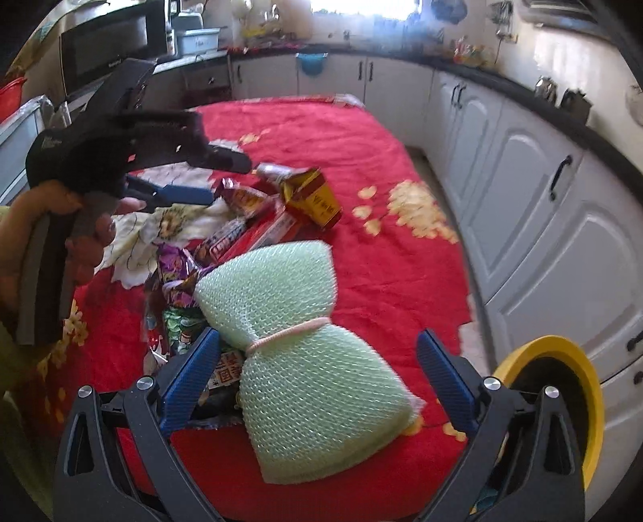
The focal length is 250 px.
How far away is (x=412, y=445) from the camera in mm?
100

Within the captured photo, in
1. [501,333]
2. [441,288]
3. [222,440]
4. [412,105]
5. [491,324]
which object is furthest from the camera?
[412,105]

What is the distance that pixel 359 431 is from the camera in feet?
0.298

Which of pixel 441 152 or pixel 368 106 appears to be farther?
pixel 368 106

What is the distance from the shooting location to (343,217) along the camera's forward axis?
222 mm

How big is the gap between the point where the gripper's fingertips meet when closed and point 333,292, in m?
0.022

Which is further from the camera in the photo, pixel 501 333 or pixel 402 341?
pixel 501 333

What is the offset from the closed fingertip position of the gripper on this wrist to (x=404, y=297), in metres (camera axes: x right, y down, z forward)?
(0.057, -0.013, 0.033)

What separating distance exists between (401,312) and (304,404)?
91mm

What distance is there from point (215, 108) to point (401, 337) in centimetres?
64.8

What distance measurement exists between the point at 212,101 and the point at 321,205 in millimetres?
1422

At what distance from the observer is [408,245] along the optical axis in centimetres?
19.1

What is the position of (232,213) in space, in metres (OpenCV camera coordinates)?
(-0.083, -0.049, 0.222)

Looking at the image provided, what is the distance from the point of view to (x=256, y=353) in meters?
0.103

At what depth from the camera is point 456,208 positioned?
961 mm

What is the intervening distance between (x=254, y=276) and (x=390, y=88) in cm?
158.1

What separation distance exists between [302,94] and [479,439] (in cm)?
166.5

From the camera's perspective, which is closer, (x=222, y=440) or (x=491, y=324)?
(x=222, y=440)

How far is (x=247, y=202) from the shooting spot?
20.8 cm

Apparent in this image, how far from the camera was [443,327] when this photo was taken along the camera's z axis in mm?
144

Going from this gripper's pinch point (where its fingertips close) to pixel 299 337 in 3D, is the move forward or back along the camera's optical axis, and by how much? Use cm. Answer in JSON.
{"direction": "back", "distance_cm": 2.2}

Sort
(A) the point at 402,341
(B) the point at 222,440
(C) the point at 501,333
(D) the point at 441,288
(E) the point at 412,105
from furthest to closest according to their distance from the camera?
(E) the point at 412,105 → (C) the point at 501,333 → (D) the point at 441,288 → (A) the point at 402,341 → (B) the point at 222,440

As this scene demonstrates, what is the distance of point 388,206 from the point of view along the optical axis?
22.5 cm

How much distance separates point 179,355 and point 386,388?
9.2 cm

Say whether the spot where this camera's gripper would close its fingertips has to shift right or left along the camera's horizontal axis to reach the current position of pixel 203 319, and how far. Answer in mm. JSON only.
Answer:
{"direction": "left", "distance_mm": 67}

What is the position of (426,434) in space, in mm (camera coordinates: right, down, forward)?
(60, 95, 103)

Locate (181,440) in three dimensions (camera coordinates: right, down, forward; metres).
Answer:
(-0.080, 0.102, 0.098)
